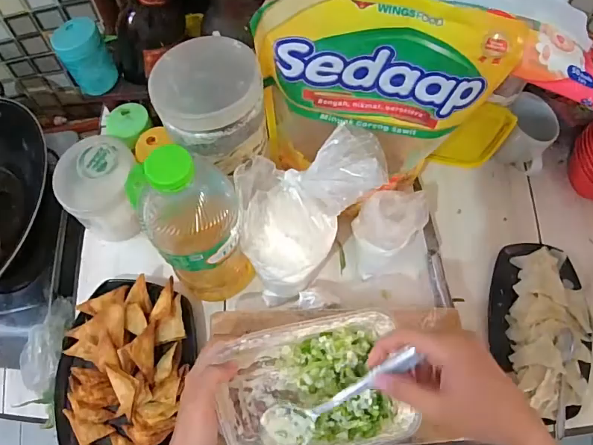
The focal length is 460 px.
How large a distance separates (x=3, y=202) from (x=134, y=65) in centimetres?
32.2

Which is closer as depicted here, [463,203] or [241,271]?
[241,271]

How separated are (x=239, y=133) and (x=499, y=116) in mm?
298

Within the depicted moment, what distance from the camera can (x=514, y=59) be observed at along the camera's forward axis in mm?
324

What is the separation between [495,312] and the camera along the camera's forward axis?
500 millimetres

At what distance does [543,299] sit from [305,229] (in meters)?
0.311

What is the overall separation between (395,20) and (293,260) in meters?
0.235

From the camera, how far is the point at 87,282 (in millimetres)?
503

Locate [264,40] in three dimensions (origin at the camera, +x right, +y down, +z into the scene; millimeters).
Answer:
(-23, -146, 346)

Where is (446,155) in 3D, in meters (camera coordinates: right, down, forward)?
(0.192, -0.091, 0.566)

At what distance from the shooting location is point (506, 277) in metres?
0.511

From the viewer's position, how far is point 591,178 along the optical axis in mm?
514

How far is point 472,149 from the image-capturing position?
53.7 cm

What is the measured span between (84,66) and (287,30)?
0.233 m

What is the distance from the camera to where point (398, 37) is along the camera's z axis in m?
0.321

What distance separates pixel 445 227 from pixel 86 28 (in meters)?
0.462

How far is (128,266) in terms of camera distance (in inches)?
19.99

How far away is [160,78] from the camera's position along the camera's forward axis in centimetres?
34.7

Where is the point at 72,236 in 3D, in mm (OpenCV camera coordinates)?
(-333, 12, 632)

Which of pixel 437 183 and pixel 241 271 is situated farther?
pixel 437 183
